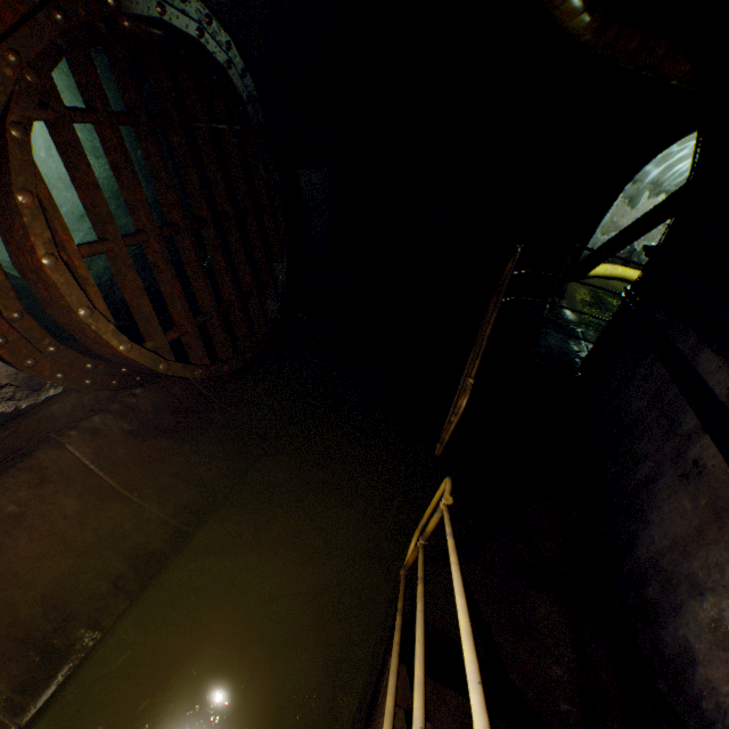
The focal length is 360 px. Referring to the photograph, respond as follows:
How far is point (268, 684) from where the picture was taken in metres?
2.41

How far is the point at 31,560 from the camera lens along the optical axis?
2.49m

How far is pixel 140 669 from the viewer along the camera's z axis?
2.33 m

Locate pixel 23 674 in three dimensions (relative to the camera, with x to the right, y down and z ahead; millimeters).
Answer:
(-1967, 1790, 2102)

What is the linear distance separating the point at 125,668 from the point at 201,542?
0.85 meters

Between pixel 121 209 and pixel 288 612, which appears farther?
pixel 121 209

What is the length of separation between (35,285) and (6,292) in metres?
0.21

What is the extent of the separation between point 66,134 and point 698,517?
4.39 meters

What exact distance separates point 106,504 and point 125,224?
352cm

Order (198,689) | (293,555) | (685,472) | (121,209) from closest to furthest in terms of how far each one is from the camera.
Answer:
(198,689), (685,472), (293,555), (121,209)

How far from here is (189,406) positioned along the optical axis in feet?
12.5

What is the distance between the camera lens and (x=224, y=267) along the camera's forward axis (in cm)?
327

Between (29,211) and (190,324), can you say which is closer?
(29,211)

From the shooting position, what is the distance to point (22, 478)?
2.70m

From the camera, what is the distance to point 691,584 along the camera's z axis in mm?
2107

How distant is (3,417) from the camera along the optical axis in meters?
2.70

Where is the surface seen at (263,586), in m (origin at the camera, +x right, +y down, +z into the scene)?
(-0.79, 1.75, 2.87)

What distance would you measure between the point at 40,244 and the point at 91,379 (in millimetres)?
1351

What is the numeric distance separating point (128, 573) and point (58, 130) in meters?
2.90

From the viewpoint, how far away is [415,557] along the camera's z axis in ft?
9.24

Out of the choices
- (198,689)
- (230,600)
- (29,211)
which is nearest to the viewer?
(29,211)

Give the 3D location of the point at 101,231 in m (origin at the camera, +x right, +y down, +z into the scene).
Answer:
(-1.70, -0.86, 2.36)

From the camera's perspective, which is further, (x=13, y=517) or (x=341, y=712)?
(x=13, y=517)
